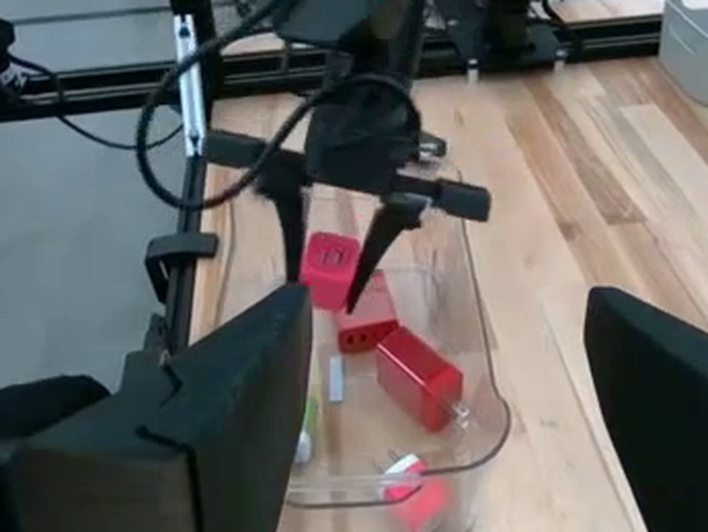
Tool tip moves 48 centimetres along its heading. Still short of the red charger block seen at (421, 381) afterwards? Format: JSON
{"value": false}
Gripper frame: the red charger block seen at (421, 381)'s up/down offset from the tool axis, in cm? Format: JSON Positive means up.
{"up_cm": -20.2}
